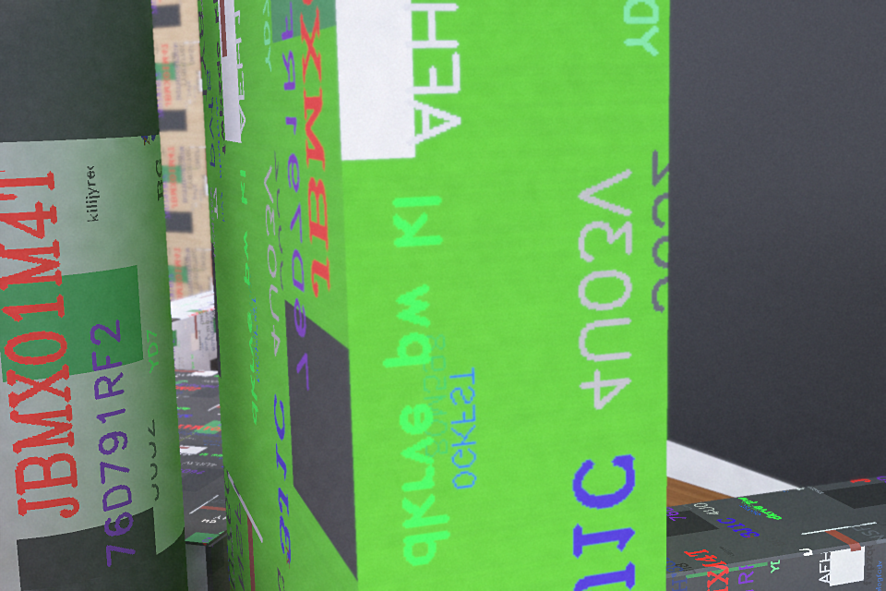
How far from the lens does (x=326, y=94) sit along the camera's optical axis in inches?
7.68

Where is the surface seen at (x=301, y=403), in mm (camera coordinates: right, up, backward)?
(-28, -21, -235)

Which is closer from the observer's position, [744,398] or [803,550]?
[803,550]

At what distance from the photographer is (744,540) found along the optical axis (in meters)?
0.318

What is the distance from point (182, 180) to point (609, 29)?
3398 mm

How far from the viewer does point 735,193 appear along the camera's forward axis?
85.9 cm

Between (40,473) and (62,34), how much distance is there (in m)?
0.106

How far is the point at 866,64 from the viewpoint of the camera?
74.5 cm

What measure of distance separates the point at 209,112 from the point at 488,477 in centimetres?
16.7

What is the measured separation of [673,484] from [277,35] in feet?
1.030

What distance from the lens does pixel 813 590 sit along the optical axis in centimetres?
31.2

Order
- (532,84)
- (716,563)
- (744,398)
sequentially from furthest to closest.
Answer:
(744,398)
(716,563)
(532,84)

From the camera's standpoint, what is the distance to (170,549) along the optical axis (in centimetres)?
32.4

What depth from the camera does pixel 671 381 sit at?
3.093 feet

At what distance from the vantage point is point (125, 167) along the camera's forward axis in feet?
0.983

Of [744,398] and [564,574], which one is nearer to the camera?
[564,574]

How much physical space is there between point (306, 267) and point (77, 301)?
0.096m

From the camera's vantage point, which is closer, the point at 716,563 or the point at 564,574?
the point at 564,574

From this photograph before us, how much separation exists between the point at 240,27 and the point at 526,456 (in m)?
0.125

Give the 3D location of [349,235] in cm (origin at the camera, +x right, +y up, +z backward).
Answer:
(-1.5, 1.0, -19.0)

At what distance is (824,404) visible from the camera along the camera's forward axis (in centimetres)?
80.4

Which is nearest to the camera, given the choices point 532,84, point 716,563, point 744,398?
point 532,84

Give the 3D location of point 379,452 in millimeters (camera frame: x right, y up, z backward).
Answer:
(-10, -26, -197)
